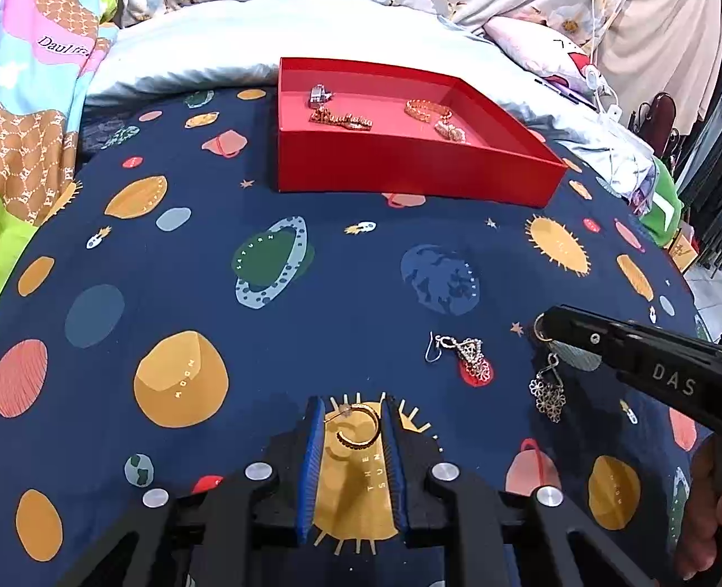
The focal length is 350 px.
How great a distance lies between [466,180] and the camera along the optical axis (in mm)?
250

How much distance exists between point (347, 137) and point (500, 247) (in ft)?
0.43

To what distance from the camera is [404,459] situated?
0.08m

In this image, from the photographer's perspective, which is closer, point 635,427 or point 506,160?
point 635,427

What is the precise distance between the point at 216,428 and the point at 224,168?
20.1 cm

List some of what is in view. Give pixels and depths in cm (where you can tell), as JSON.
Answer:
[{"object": "red tray", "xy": [407, 168], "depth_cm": 23.4}, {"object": "silver flower dangle earring", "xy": [548, 390], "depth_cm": 16.8}, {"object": "pale blue pillow", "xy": [195, 59], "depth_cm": 34.2}, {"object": "gold hoop ring", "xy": [358, 429]}]

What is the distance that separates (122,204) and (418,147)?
0.715 feet

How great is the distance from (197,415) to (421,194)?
21.4 centimetres

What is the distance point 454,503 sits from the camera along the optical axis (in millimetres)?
65

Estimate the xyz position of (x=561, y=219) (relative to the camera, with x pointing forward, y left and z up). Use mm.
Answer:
(287, -192, 74)

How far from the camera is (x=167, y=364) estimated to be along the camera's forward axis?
14.1cm

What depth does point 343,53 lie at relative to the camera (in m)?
0.41

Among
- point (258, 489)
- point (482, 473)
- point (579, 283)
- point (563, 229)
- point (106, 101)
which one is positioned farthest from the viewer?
point (106, 101)

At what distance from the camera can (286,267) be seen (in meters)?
0.19

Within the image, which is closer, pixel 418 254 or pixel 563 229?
pixel 418 254

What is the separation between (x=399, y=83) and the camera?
389 millimetres

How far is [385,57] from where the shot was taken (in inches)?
17.22

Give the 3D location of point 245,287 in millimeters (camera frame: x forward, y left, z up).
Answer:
(176, 61, 4)
